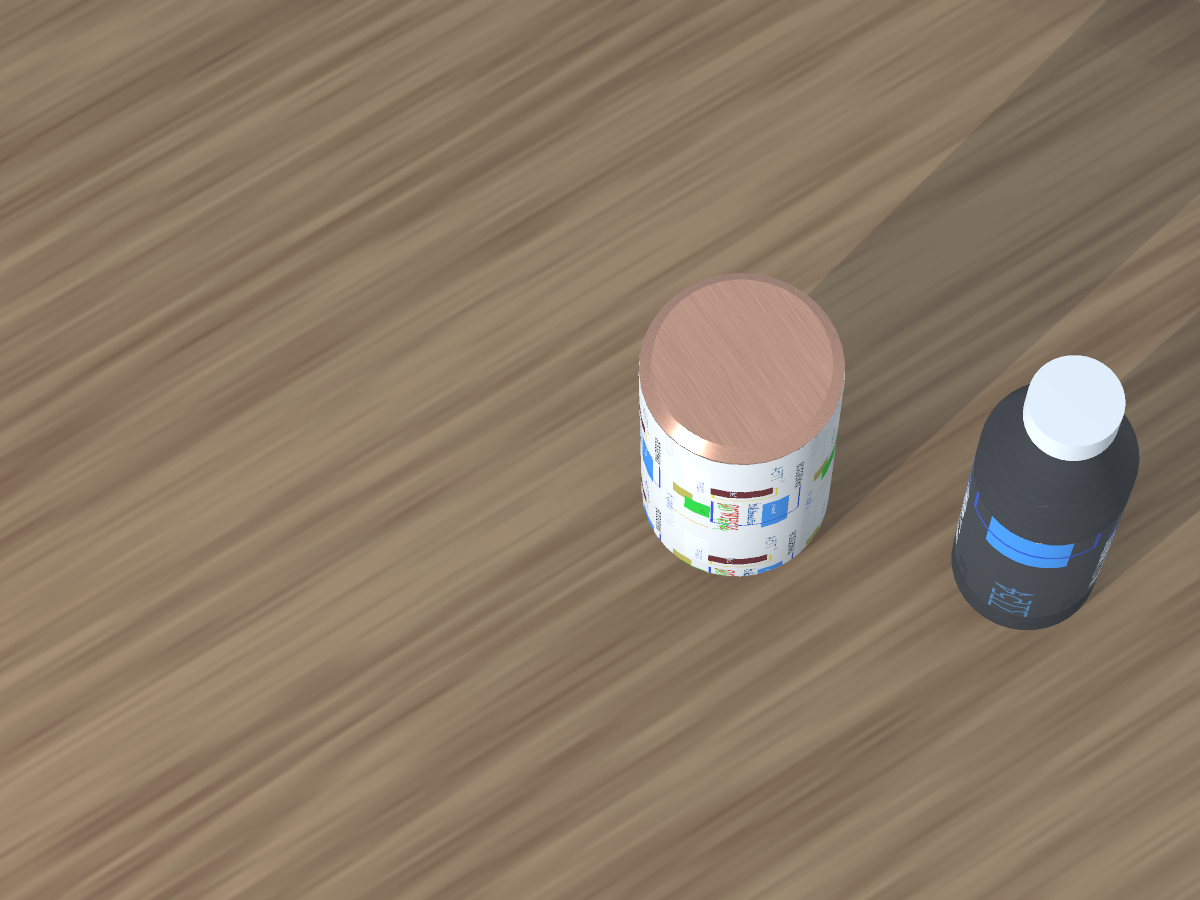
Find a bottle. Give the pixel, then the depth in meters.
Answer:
(1045, 495), 1.008 meters

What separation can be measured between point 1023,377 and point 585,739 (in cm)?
20.6

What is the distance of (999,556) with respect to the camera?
1.060 meters

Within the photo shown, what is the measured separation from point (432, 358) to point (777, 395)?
182mm

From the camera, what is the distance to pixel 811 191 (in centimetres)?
117.9

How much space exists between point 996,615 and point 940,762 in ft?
0.180

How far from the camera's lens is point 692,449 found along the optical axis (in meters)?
1.018

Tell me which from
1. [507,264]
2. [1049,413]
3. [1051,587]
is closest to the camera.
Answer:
[1049,413]

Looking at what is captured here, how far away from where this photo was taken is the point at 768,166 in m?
1.183

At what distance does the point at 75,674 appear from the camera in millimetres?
1120

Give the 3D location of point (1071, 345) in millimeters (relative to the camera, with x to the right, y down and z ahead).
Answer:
(170, -38, 1156)

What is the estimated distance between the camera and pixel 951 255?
1.169 m

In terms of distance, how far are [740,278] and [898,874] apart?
0.702 ft

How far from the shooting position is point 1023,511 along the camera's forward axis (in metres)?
1.017

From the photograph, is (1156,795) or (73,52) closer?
(1156,795)

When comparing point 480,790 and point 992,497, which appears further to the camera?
point 480,790

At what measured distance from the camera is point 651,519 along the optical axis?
44.18 inches

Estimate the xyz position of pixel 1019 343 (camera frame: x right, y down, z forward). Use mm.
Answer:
(151, -38, 1156)
